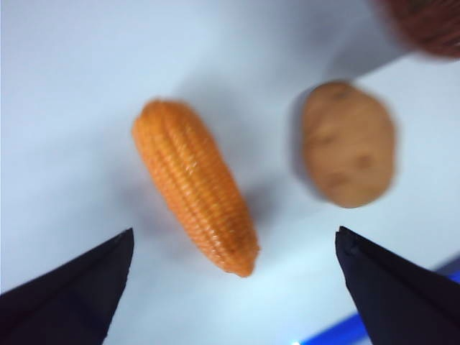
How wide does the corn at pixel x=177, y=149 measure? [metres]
0.047 metres

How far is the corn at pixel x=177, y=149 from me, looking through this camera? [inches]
8.2 inches

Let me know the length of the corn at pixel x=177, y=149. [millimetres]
135 millimetres

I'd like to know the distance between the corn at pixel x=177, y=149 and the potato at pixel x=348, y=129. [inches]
4.5 inches

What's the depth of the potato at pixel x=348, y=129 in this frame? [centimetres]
22.1 centimetres

